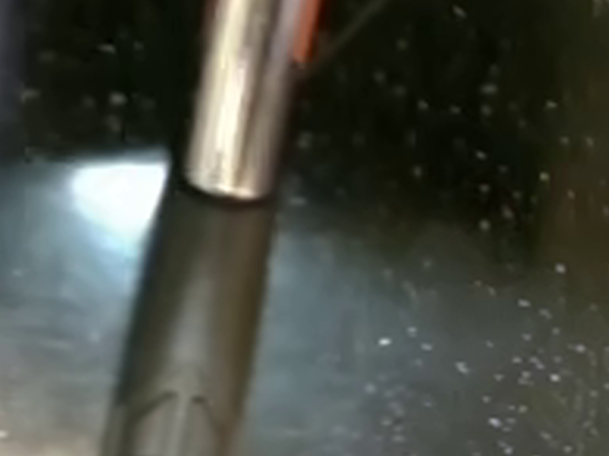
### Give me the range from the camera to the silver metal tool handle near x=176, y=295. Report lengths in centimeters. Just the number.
11.7

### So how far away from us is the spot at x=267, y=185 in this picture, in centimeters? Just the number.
11.3

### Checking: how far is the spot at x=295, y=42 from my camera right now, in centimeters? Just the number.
10.3

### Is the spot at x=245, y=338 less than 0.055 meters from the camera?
no

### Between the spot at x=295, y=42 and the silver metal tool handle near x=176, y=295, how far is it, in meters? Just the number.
0.033

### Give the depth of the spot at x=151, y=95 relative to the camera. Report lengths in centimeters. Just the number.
11.3

